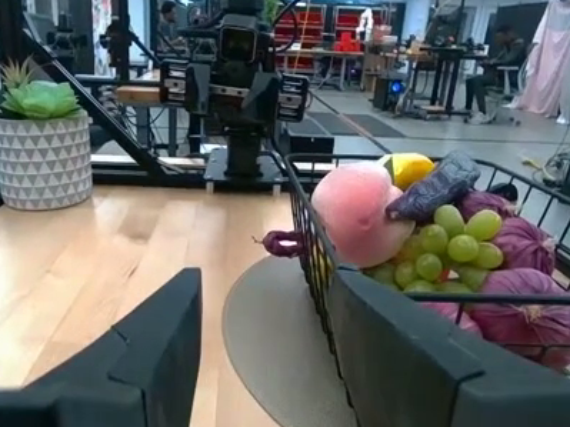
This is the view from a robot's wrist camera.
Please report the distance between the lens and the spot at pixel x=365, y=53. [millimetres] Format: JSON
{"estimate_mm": 5580}
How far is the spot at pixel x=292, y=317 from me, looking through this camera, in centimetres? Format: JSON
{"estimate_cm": 43.2}
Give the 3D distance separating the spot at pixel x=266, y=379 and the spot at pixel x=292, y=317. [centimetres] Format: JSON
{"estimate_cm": 8.8}
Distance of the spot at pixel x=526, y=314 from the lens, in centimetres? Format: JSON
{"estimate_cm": 27.7}
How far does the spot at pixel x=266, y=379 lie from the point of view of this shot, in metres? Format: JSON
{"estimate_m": 0.350}
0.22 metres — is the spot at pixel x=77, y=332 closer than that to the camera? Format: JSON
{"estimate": false}
